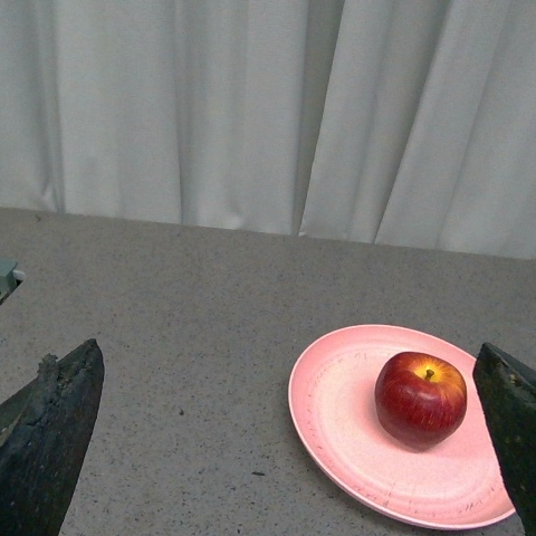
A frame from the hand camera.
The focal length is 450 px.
How far must you still advance to be level with the apple @ (419, 393)? Roughly is fine. Don't use digits.
=> Twenty centimetres
in gripper frame, up/down to the apple @ (419, 393)? Roughly is fine. Don't use digits.
=> Twenty-one centimetres down
by how far is the plate @ (447, 486) above or below the gripper axis in the wrist cam image
Roughly is fine. Don't use digits.
=> Twenty-eight centimetres down
Looking down the gripper's axis, how far ahead of the tips is the plate @ (447, 486)? Roughly is fine. Don't use digits.
=> Sixteen centimetres
Sideways distance, fingertips to the apple @ (419, 393)? Roughly is fine. Don't use digits.
=> Fourteen centimetres right
